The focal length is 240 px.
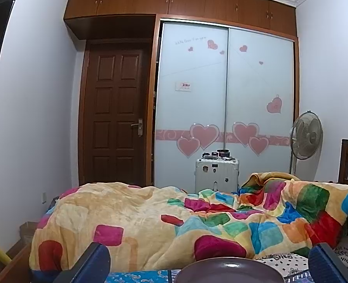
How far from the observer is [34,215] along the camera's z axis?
1.757 m

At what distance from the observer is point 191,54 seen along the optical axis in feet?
7.468

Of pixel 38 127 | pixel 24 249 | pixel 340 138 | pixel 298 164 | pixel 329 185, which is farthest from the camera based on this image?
pixel 298 164

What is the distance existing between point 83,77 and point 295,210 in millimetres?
2761

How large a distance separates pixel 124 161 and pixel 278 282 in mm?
2617

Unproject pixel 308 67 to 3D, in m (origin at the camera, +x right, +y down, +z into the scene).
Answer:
(1.341, -0.820, 2.111)

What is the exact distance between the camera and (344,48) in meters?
1.547

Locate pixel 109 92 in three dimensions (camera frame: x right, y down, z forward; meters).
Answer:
(-0.796, -0.610, 2.828)

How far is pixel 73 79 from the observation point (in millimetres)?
2761

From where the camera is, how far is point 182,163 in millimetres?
2281

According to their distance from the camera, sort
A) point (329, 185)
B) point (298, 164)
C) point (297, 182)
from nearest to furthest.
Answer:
point (329, 185)
point (297, 182)
point (298, 164)

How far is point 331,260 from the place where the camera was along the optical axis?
0.075 metres

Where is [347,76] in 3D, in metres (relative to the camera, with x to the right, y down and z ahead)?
(1.377, -0.594, 1.537)

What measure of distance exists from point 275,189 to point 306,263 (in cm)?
65.4

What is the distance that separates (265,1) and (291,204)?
7.893ft

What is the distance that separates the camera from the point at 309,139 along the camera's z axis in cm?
180.1

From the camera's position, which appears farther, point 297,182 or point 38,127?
point 38,127

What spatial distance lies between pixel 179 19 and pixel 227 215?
2.049m

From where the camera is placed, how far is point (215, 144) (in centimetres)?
229.3

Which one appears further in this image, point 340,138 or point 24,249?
point 340,138

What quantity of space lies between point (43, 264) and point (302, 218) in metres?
0.921

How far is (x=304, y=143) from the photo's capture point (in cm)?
180.2
